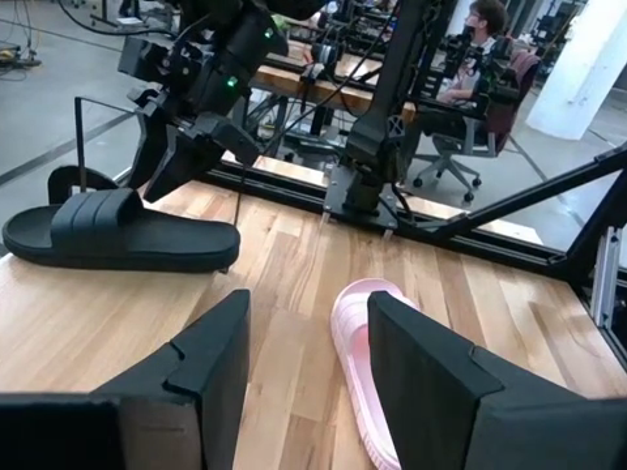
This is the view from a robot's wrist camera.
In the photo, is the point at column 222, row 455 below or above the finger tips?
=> The point at column 222, row 455 appears below the finger tips in the photo.
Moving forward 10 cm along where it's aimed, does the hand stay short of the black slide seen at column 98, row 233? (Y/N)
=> Y
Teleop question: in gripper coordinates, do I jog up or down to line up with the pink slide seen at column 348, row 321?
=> To aim directly at the pink slide seen at column 348, row 321, the end effector must shift, in its own frame, down.
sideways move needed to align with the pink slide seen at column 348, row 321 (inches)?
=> It's 2.7 in right.
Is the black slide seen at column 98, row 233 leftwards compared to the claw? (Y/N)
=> Y
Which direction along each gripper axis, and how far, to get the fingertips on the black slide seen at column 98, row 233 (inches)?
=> Move 7.6 in left, 3.4 in down and 12.2 in forward.
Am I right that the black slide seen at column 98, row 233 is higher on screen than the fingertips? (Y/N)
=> Y.
